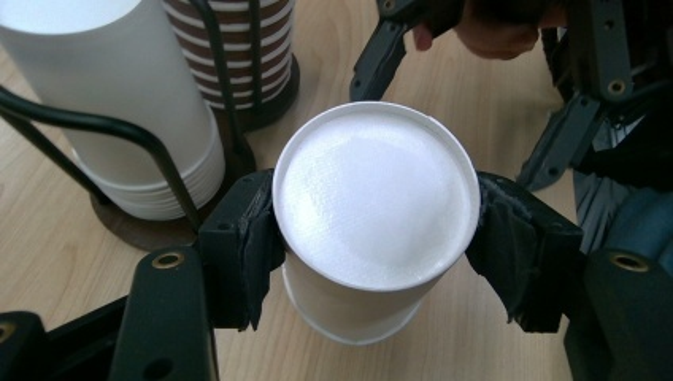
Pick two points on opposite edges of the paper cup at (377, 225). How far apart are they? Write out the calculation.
Physical size ≈ 5.0 cm
Edge pixels: (283, 151), (440, 275)
Size in pixels = √((440 − 283)² + (275 − 151)²) = 200 px
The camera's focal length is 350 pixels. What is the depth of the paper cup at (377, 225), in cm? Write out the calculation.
Depth = focal length × physical size / size in pixels = 350 × 5.0 / 200 = 8.8 cm
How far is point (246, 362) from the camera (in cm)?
20.3
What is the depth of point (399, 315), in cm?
10.3
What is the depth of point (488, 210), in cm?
9.1
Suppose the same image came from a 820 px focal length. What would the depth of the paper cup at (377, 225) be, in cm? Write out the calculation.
Depth = focal length × physical size / size in pixels = 820 × 5.0 / 200 = 20.5 cm
